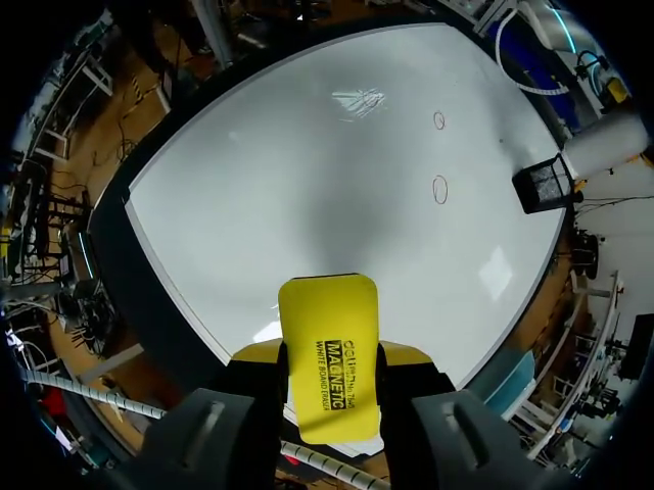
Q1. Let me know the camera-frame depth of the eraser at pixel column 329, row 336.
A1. The eraser at pixel column 329, row 336 lies at roughly 89mm from the camera.

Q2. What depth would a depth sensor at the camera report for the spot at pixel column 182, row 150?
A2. The range from the camera to the spot at pixel column 182, row 150 is 224mm.

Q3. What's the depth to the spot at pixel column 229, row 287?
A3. The spot at pixel column 229, row 287 appears at a camera distance of 227mm.

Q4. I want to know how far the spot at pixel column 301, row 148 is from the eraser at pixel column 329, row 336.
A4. The spot at pixel column 301, row 148 and the eraser at pixel column 329, row 336 sit about 221mm from each other.

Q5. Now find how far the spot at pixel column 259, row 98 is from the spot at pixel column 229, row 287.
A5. Measured in 3D, the distance from the spot at pixel column 229, row 287 to the spot at pixel column 259, row 98 is 256mm.

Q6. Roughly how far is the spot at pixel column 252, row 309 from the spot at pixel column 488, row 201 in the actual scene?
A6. As the crow flies, the spot at pixel column 252, row 309 to the spot at pixel column 488, row 201 is 358mm.

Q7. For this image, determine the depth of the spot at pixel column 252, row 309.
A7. The spot at pixel column 252, row 309 is at a depth of 229mm.

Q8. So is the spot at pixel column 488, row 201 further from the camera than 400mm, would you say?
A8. no

